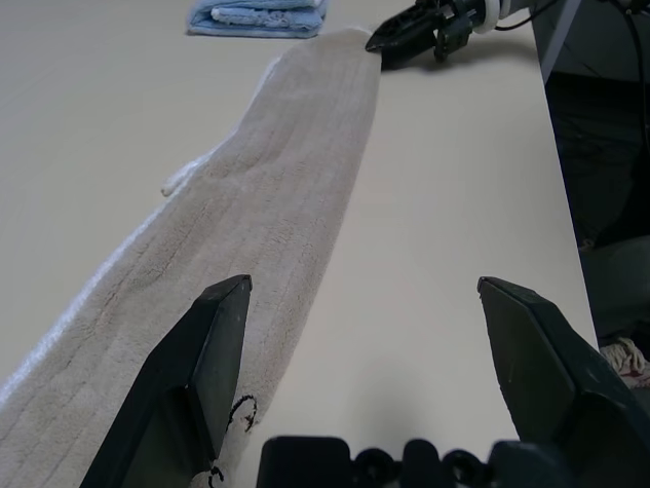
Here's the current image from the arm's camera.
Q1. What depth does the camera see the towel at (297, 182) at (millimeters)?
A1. 315

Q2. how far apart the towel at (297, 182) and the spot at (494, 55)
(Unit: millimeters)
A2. 370

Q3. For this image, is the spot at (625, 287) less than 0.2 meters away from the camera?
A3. no

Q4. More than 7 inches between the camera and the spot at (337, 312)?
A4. yes

